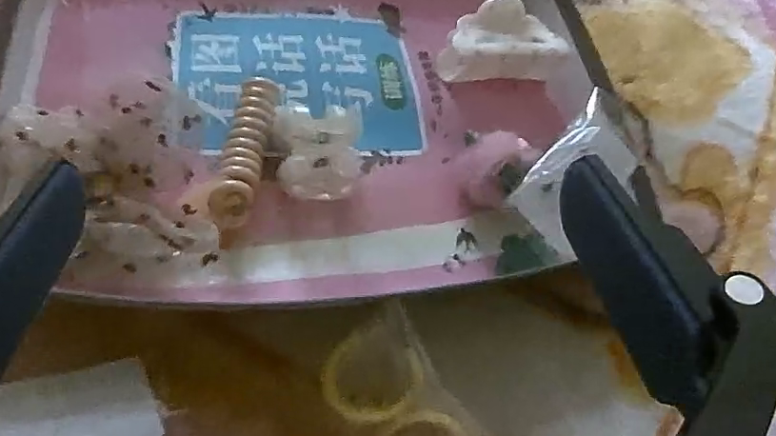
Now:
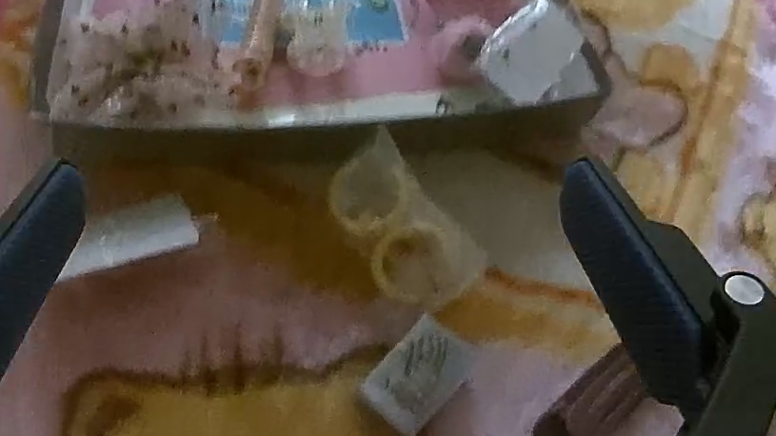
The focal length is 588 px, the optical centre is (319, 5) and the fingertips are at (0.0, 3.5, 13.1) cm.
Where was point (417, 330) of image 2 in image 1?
out of view
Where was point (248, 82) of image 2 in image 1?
[228, 222]
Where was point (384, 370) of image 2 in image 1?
out of view
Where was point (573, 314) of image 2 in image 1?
out of view
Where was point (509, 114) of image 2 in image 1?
[546, 271]
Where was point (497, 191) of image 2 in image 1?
[520, 349]
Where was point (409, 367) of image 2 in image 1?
out of view
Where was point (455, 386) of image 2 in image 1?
out of view
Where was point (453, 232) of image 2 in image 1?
[466, 421]
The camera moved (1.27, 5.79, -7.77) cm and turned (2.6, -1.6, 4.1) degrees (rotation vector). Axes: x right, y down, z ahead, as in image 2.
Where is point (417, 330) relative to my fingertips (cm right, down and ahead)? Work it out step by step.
Match in image 1: out of view, so can't triangulate
Depth ≈ 20.4 cm
Right of the camera ≈ 3.9 cm
Down from the camera ≈ 12.8 cm
Offset = (right, down, depth) − fingertips = (3.9, 12.8, 20.4) − (0.0, 3.5, 13.1) = (3.9, 9.3, 7.3) cm
Between the fingers? no
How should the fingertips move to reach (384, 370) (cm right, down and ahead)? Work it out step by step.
Match in image 1: out of view, so can't triangulate
Depth ≈ 19.5 cm
Right of the camera ≈ 2.5 cm
Down from the camera ≈ 14.2 cm
Offset = (right, down, depth) − fingertips = (2.5, 14.2, 19.5) − (0.0, 3.5, 13.1) = (2.5, 10.7, 6.4) cm
Between the fingers? no
